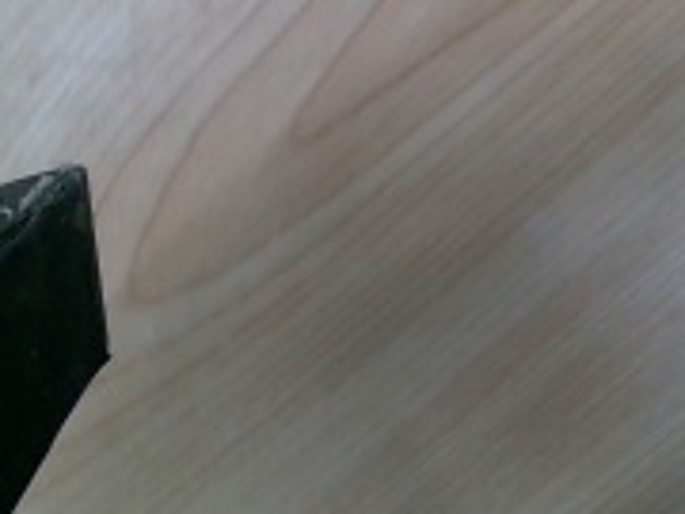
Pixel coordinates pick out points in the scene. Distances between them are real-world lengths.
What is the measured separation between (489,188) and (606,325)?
1.21 inches

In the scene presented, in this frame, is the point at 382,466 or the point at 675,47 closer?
the point at 675,47

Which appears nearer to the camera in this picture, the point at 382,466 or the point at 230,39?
the point at 230,39

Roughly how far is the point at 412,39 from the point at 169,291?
6.0 centimetres

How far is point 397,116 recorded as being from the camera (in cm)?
13.0

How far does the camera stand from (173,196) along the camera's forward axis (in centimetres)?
14.0

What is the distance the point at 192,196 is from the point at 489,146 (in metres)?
0.050

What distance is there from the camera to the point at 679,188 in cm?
12.7

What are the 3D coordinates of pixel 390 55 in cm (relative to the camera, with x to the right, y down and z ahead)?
(0.7, -3.2, 12.7)

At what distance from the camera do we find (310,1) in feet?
0.413

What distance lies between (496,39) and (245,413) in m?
0.078

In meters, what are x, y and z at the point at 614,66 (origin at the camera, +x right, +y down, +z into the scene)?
(0.042, -0.029, 0.122)

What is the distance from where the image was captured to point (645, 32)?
12.0cm

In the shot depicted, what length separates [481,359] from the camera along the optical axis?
0.464 ft

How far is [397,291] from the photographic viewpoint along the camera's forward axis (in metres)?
0.139

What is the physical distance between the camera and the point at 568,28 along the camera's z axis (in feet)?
0.399

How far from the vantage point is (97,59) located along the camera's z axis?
13.4cm

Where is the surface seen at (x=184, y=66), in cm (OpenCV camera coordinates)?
(-2.5, -3.1, 13.2)

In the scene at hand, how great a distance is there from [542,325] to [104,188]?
77 millimetres

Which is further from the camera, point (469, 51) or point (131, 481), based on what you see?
point (131, 481)

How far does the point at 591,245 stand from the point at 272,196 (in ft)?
0.173
